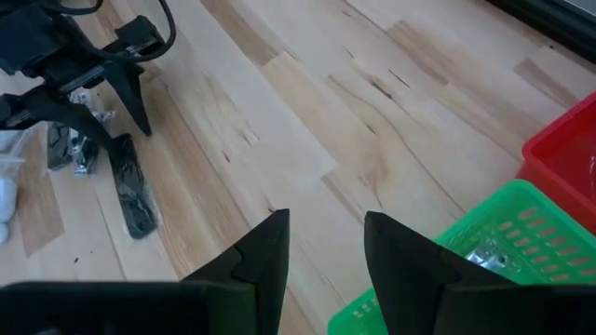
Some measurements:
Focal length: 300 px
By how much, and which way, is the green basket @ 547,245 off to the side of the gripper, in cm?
right 14.8 centimetres
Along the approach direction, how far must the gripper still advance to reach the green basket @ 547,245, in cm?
about 6.7 centimetres
